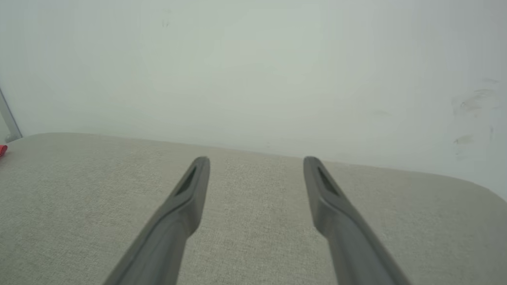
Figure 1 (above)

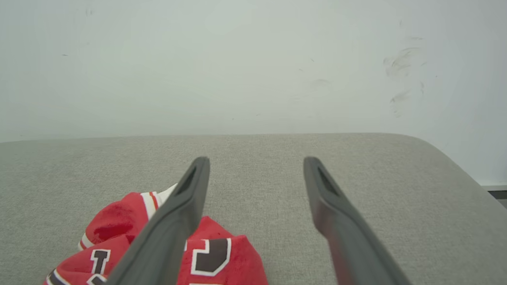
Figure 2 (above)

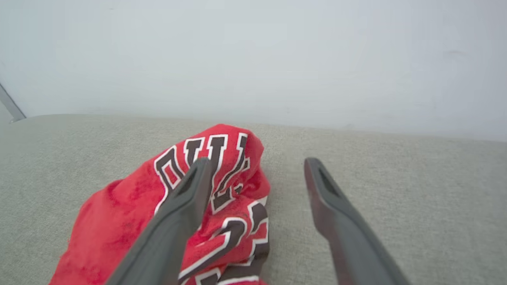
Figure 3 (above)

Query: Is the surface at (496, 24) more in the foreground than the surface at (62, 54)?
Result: Yes
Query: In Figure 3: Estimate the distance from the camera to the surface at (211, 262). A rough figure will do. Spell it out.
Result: Thirteen centimetres
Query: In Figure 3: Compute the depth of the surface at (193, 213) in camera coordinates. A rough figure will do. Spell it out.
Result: Eight centimetres
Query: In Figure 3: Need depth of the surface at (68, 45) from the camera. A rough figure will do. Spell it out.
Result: Fifty-nine centimetres
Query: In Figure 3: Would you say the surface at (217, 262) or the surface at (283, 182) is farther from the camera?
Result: The surface at (283, 182)
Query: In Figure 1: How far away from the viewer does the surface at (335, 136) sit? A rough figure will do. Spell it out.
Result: Sixty-two centimetres
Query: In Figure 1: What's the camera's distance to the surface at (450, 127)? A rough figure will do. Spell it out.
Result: Fifty-five centimetres
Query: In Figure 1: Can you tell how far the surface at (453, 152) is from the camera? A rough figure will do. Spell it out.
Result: Fifty-seven centimetres
